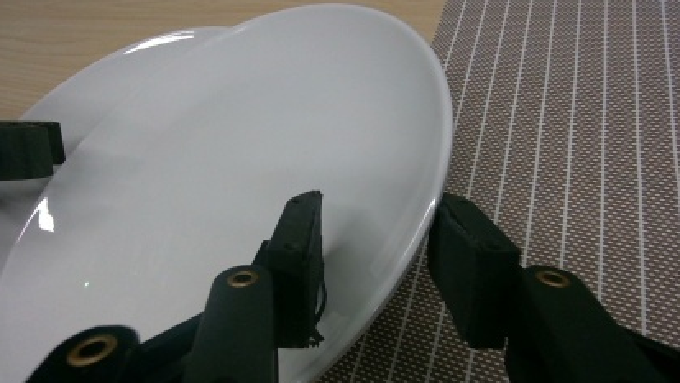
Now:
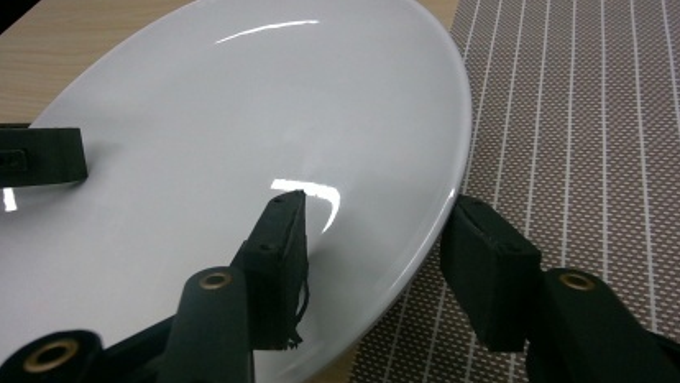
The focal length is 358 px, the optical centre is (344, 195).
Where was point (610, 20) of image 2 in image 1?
[585, 32]
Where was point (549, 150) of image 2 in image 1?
[521, 161]
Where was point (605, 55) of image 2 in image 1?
[579, 67]
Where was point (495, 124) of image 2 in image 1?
[470, 133]
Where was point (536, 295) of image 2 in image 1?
on the gripper
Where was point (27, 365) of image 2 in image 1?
on the gripper
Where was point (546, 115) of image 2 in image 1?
[520, 126]
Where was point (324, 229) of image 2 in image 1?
hidden
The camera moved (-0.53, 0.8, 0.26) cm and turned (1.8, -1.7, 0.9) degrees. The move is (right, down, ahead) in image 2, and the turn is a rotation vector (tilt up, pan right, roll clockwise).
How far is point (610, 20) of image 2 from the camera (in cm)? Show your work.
In image 1: (585, 32)
Lens distortion: small
Corrected for the turn = (585, 32) rotated by (-1.8, 1.7, -0.9) degrees = (595, 38)
Disparity in y = 38 - 20 = 18 px
Pixels from centre = 38 - 195 = -157 px
Depth = (focal length × move down - pixels from centre × move ahead) / disparity = (358 × 0.8 - (-157) × 0.26) / 18 = (286.4 - (-40.82)) / 18 = 327.22 / 18 = 18.2 cm
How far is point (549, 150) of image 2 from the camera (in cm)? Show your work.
In image 1: (521, 161)
Lens distortion: small
Corrected for the turn = (521, 161) rotated by (-1.8, 1.7, -0.9) degrees = (533, 169)
Disparity in y = 169 - 150 = 19 px
Pixels from centre = 169 - 195 = -26 px
Depth = (focal length × move down - pixels from centre × move ahead) / disparity = (358 × 0.8 - (-26) × 0.26) / 19 = (286.4 - (-6.76)) / 19 = 293.16 / 19 = 15.4 cm
